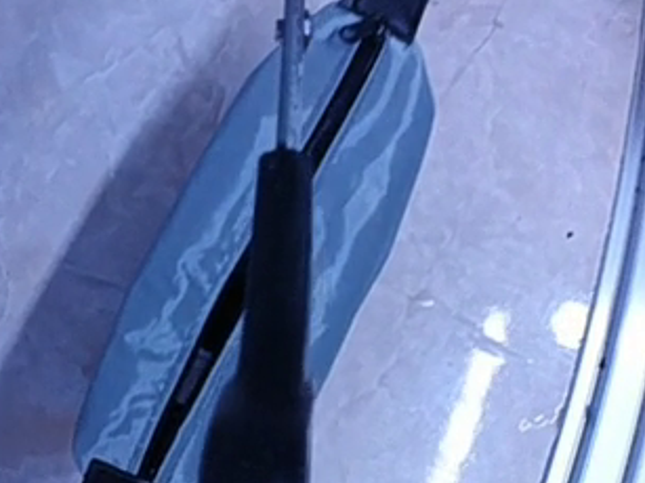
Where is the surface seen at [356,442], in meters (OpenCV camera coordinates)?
(0.015, 0.086, 0.313)

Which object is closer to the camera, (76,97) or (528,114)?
(76,97)

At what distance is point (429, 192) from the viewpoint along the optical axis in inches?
14.54

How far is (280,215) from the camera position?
0.276ft

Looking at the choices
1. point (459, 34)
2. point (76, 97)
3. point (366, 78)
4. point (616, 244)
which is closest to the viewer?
point (366, 78)

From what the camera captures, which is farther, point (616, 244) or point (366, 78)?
point (616, 244)

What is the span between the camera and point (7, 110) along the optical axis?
1.116 ft

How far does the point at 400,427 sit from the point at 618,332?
0.130 m

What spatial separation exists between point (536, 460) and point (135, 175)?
0.230m

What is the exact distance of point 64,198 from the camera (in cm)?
32.9

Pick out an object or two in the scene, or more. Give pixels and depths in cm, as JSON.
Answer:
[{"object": "grey zip pouch", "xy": [347, 196], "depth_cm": 25.3}]

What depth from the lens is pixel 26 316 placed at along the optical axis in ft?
0.997

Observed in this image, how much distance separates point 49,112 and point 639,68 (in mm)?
354

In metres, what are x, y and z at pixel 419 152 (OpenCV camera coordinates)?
(0.036, -0.033, 0.271)

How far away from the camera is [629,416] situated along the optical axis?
1.129 ft

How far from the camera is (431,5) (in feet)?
1.381

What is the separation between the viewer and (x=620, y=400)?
0.346 m
